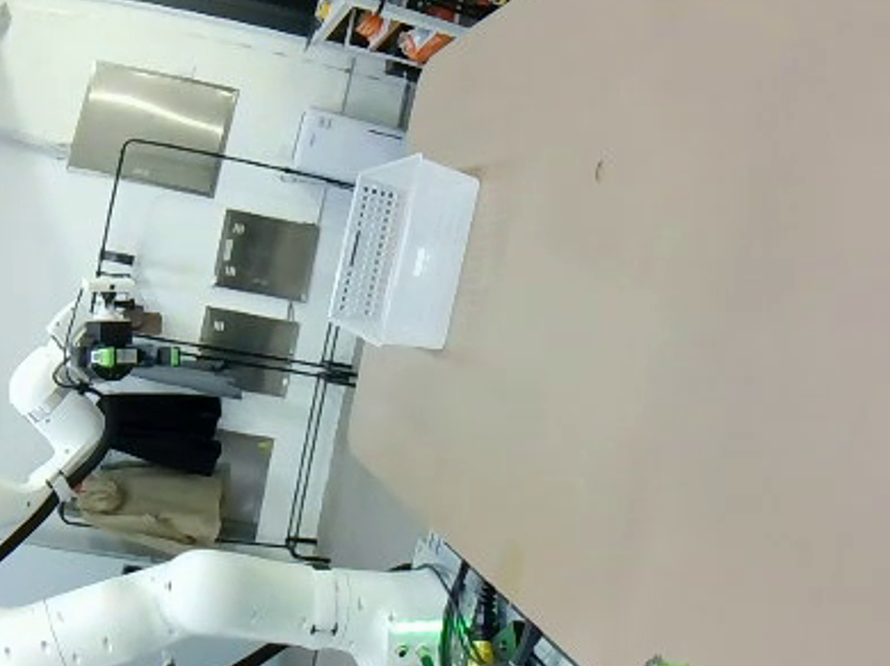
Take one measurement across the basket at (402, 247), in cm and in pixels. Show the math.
Physical size ≈ 20.1 cm
Edge pixels: (382, 346), (423, 159)
Apparent size = √((423 - 382)² + (346 - 159)²) = 191 px
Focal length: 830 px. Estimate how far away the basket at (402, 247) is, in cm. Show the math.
Depth = focal length · physical size / apparent size = 830 · 20.1 / 191 = 87.3 cm
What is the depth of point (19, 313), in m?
3.74
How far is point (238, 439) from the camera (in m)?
4.28
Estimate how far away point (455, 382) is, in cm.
84.6
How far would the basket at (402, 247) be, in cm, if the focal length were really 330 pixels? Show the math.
Depth = focal length · physical size / apparent size = 330 · 20.1 / 191 = 34.7 cm
